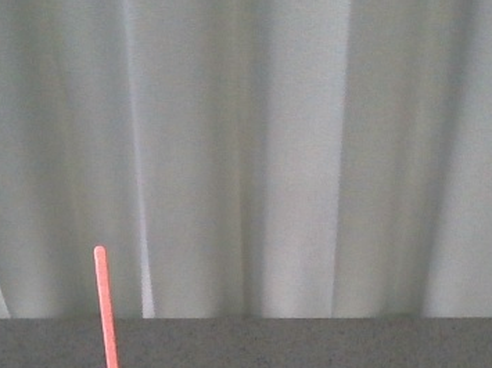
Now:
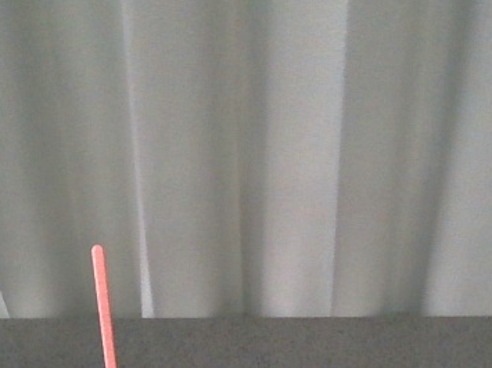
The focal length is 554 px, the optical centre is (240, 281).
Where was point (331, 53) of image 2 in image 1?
[333, 54]
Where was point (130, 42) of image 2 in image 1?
[133, 42]
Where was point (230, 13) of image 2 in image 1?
[232, 14]
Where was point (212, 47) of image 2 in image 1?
[214, 48]
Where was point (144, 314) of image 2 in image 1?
[145, 315]
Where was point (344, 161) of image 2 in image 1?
[345, 162]
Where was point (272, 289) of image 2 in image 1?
[273, 290]
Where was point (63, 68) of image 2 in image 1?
[64, 68]
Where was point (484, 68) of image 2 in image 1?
[485, 70]
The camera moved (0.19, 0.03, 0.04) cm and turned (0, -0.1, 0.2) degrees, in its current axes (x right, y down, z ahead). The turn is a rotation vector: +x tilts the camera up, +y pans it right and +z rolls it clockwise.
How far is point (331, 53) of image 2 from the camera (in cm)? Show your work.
Same point in image 1: (333, 54)
Lens distortion: small
Corrected for the turn = (333, 54) rotated by (0, 0.1, -0.2) degrees = (333, 54)
Shift in x = 333 - 331 = 2 px, too small to triangulate
Depth: about 50.6 cm
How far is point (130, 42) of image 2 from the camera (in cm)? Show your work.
Same point in image 1: (133, 42)
Lens distortion: small
Corrected for the turn = (133, 42) rotated by (0, 0.1, -0.2) degrees = (133, 42)
Shift in x = 133 - 130 = 3 px, too small to triangulate
Depth: about 49.1 cm
